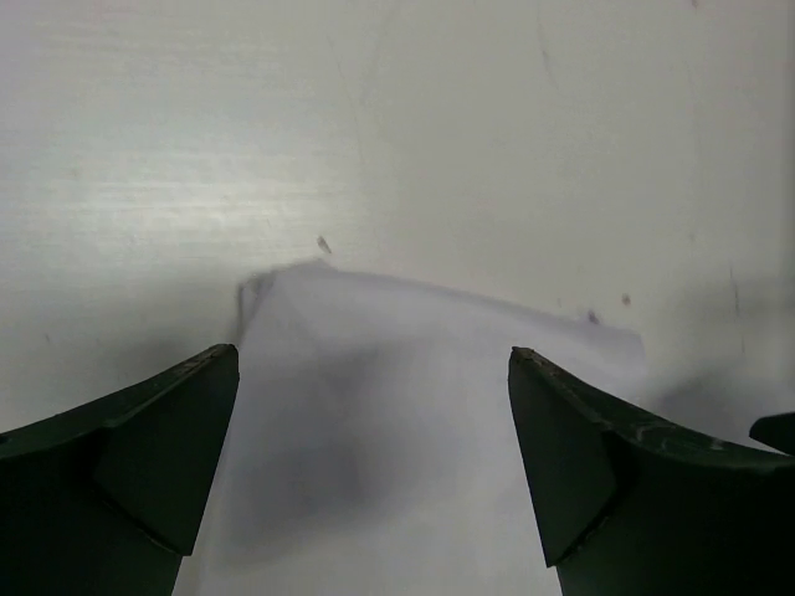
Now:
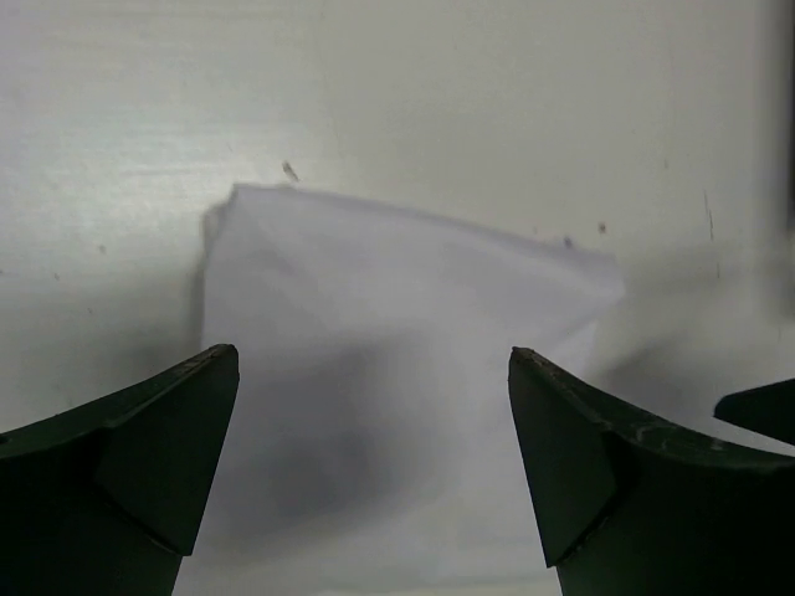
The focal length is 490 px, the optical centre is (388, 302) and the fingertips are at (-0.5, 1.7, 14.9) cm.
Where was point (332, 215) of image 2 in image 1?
[363, 290]
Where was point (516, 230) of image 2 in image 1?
[541, 303]
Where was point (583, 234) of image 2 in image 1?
[607, 306]
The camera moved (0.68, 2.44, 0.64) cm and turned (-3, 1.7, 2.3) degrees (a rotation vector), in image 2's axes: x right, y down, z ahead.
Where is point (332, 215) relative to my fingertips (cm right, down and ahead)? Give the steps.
Same point in image 1: (363, 290)
Lens distortion: small
Corrected for the turn = (363, 290) rotated by (3, -1.7, -2.3) degrees = (347, 266)
Parallax in y = 266 - 215 = 51 px
Pixels from centre = 266 - 302 = -36 px
Depth = (focal length · move down - pixels from centre · move ahead) / parallax = (490 · 2.44 - (-36) · 0.64) / 51 = (1195.6 - (-23.04)) / 51 = 1218.64 / 51 = 23.9 cm
Right of the camera = (x - centre x) · depth / focal length = (332 - 388) · 23.9 / 490 = -2.7 cm
Down from the camera = (y - centre y) · depth / focal length = (215 - 302) · 23.9 / 490 = -4.2 cm
Offset = (right, down, depth) - fingertips = (-2.7, -4.2, 23.9) - (-0.5, 1.7, 14.9) = (-2.2, -5.9, 9.0) cm
Between the fingers? no
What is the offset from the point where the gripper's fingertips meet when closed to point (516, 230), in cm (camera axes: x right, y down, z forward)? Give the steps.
Same point in image 1: (541, 303)
Lens distortion: small
Corrected for the turn = (541, 303) rotated by (3, -1.7, -2.3) degrees = (525, 272)
Parallax in y = 272 - 230 = 42 px
Pixels from centre = 272 - 302 = -30 px
Depth = (focal length · move down - pixels from centre · move ahead) / parallax = (490 · 2.44 - (-30) · 0.64) / 42 = (1195.6 - (-19.2)) / 42 = 1214.8 / 42 = 28.9 cm
Right of the camera = (x - centre x) · depth / focal length = (516 - 388) · 28.9 / 490 = 7.5 cm
Down from the camera = (y - centre y) · depth / focal length = (230 - 302) · 28.9 / 490 = -4.2 cm
Offset = (right, down, depth) - fingertips = (7.5, -4.2, 28.9) - (-0.5, 1.7, 14.9) = (8.0, -5.9, 14.0) cm
Between the fingers? no
